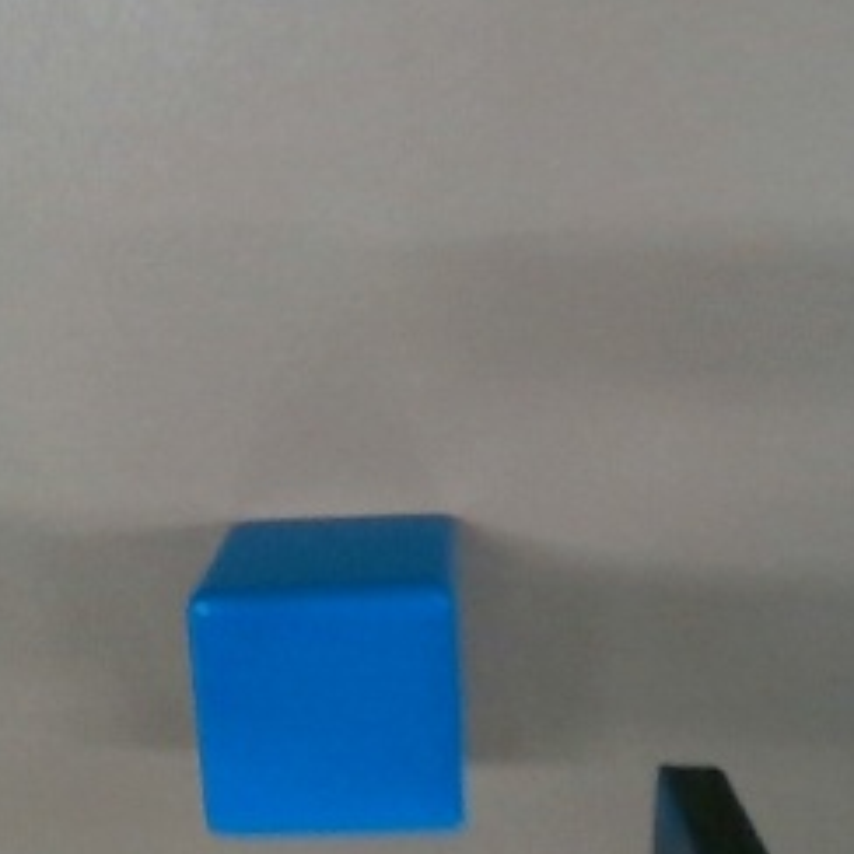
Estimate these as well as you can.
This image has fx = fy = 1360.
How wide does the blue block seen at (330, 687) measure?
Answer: 5.0 cm
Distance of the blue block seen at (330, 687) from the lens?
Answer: 25.6 cm
